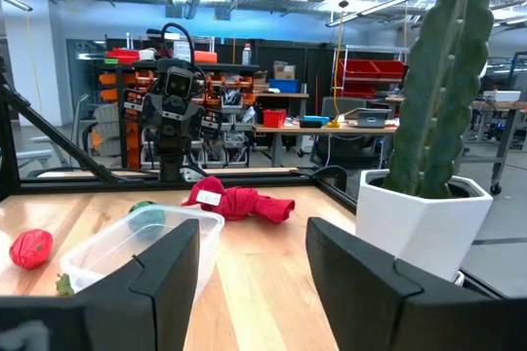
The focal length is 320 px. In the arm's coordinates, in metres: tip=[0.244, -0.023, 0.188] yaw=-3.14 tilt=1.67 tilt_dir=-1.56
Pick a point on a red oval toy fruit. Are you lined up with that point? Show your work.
Red oval toy fruit: at (30, 249)
Where the gripper would land if lowered straight down: below the picture
Error right in the picture ≈ -0.263 m
Error up in the picture ≈ 0.273 m
Picture right, in the arm's axes = (cos(yaw), sin(yaw)) = (cos(-3.14), sin(-3.14)) = (-1.000, -0.002)
Picture up, in the arm's axes = (-sin(yaw), cos(yaw)) = (0.002, -1.000)
Move = error right · picture right + error up · picture up = -0.263 · (-1.000, -0.002) + 0.273 · (0.002, -1.000) = (0.264, -0.272) m
Target = tip + move = (0.244, -0.023) + (0.264, -0.272) = (0.508, -0.295) m
Distance to move = √(0.264² + (-0.272)²) = 0.379 m
Lined up (within 0.02 m)? 0.379 ≥ 0.02, so no
